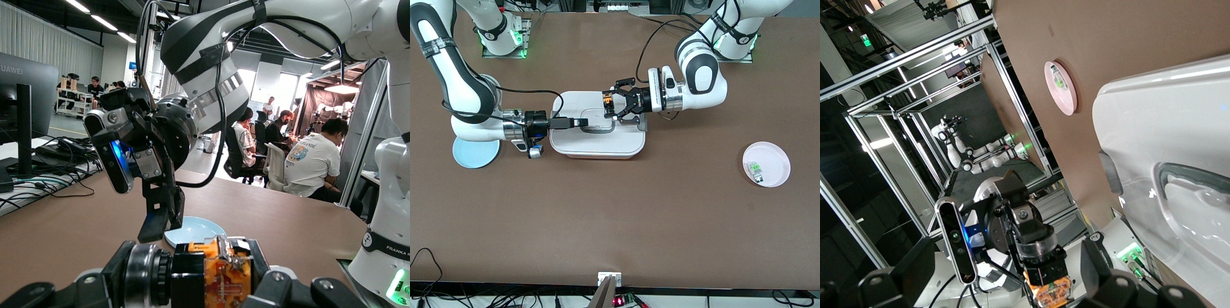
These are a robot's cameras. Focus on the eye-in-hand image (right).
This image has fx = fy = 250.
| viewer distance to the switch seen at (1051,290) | 219 millimeters. |
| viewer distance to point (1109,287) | 101 millimeters. |
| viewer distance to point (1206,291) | 243 millimeters. |
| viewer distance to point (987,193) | 313 millimeters. |
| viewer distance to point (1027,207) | 241 millimeters. |
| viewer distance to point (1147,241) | 317 millimeters. |
